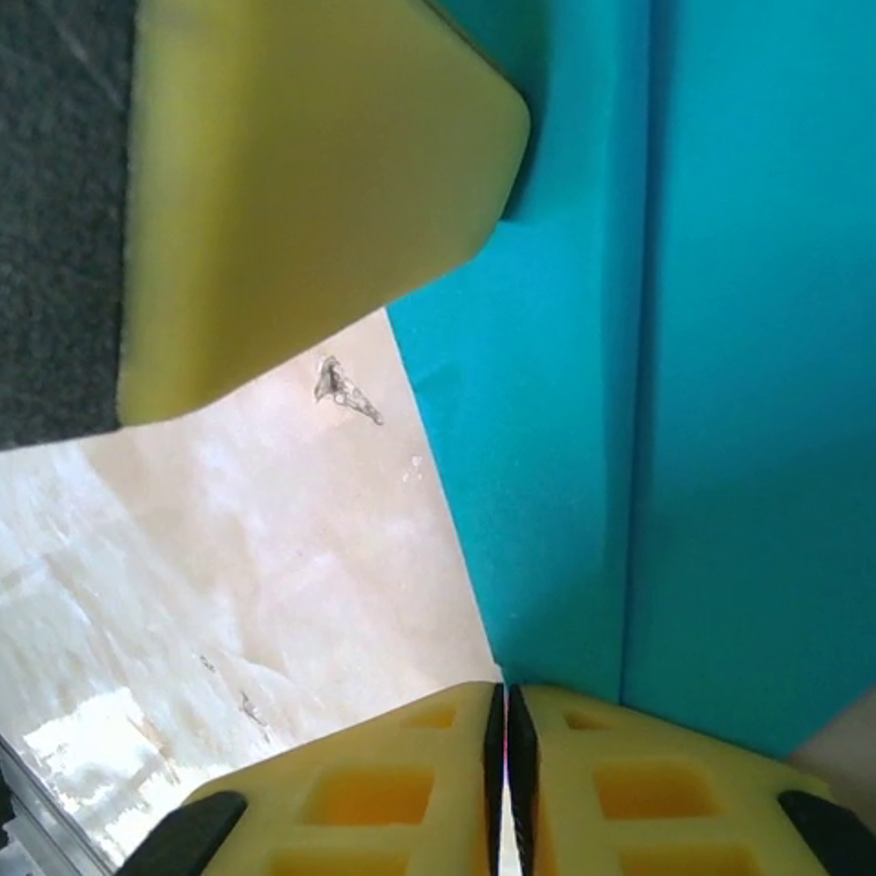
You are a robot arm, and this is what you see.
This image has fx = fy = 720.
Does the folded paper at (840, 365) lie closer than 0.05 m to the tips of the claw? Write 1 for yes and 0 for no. 0
